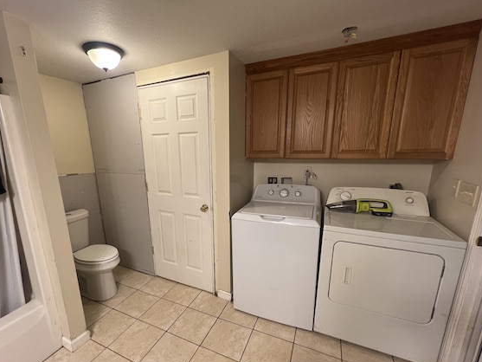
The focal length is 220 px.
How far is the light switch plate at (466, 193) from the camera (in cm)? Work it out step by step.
Opposite edges: (454, 187), (478, 194)
Actual size ≈ 14.4 cm
Size in pixels = √((478 − 454)² + (194 − 187)²) = 25 px
Depth = focal length × actual size ÷ size in pixels = 220 × 14.4 ÷ 25 = 126.7 cm
